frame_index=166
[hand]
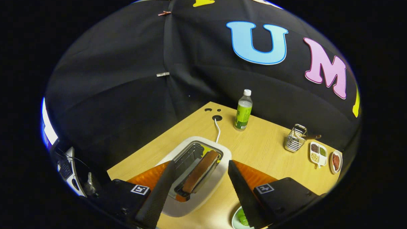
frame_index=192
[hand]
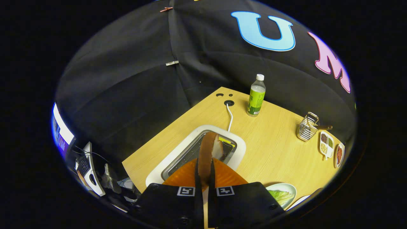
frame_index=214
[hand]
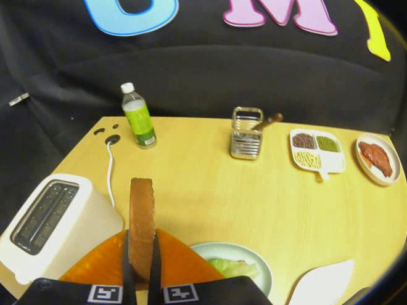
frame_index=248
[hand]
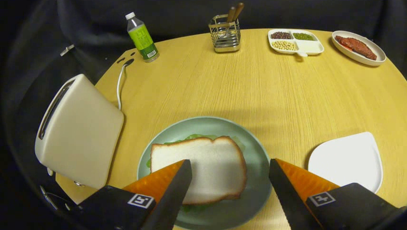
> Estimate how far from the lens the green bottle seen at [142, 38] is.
Around 44.1 cm.
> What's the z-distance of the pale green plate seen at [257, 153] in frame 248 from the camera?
Around 20.6 cm.
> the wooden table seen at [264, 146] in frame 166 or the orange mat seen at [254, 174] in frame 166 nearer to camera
The orange mat.
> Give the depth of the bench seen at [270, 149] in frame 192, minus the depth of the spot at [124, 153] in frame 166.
-36.9 cm.
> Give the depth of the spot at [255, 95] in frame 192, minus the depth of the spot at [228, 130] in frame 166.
-13.5 cm.
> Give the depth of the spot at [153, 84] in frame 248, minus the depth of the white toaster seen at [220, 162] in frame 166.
23.2 cm.
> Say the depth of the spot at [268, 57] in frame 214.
Around 52.8 cm.
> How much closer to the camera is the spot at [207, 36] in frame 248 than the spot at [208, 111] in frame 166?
14.9 cm.
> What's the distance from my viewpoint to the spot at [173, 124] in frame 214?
Around 67.9 cm.
